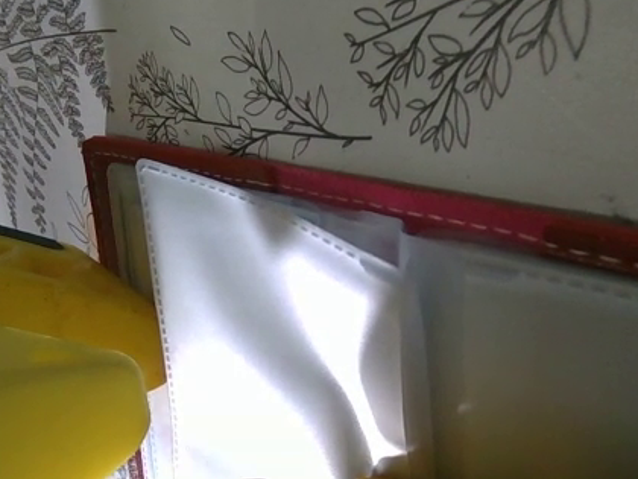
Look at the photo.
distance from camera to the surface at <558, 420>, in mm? It's 68 millimeters away.
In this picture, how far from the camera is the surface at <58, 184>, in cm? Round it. The camera is 15 centimeters from the surface at <58, 184>.
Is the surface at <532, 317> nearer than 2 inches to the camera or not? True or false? False
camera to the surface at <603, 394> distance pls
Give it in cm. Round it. Depth: 6 centimeters.
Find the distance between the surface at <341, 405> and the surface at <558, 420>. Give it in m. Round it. Roughly 0.03 meters in a straight line.
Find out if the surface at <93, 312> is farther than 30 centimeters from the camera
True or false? False
